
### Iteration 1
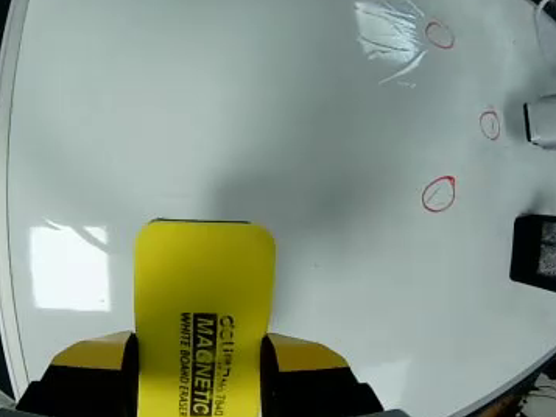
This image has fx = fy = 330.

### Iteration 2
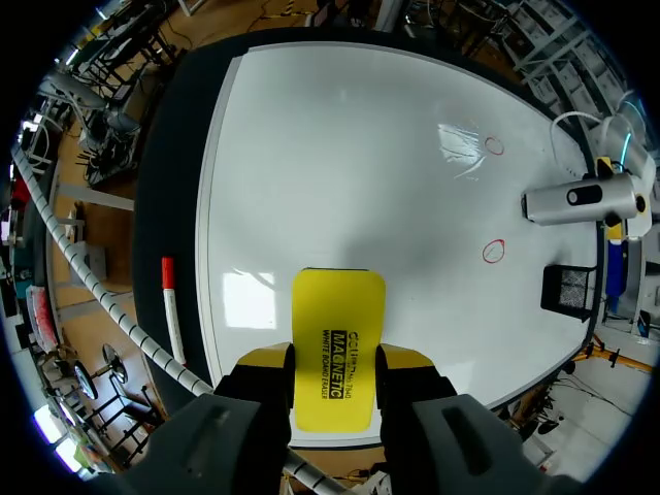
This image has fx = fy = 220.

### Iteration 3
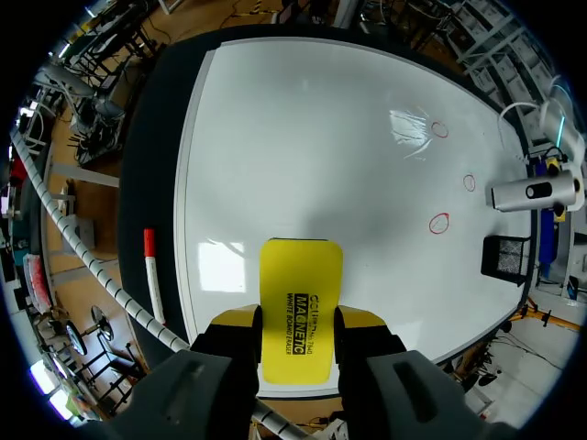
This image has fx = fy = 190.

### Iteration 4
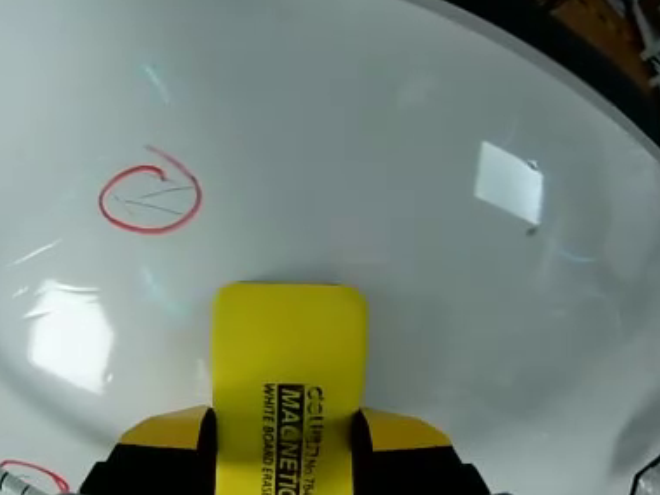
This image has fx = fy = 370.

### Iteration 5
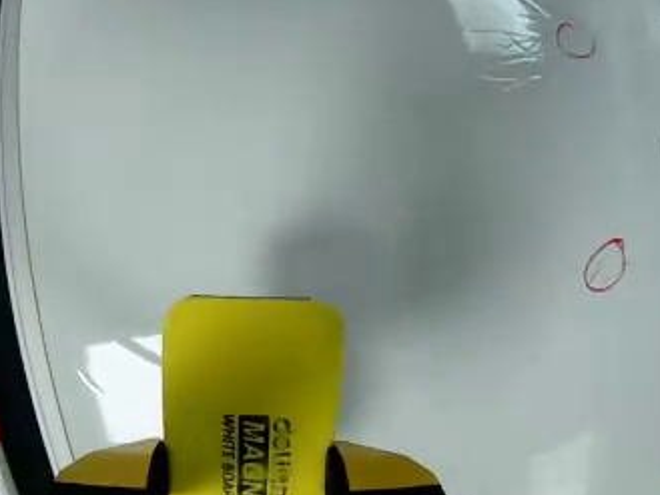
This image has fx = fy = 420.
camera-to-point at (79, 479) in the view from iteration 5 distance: 6.8 cm
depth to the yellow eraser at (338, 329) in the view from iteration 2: 10.2 cm
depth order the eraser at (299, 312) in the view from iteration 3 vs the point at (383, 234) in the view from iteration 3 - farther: The point at (383, 234) in the view from iteration 3
